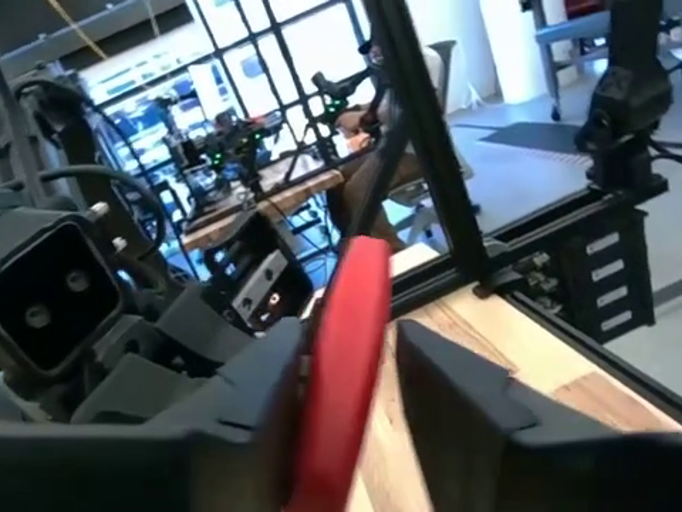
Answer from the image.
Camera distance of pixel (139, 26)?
3642 millimeters.
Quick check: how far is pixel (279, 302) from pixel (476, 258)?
415 millimeters.
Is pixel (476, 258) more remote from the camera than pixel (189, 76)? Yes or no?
No.
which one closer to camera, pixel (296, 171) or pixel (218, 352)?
Pixel (218, 352).
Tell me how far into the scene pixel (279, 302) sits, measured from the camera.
230 millimeters.
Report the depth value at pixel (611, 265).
631 millimeters.
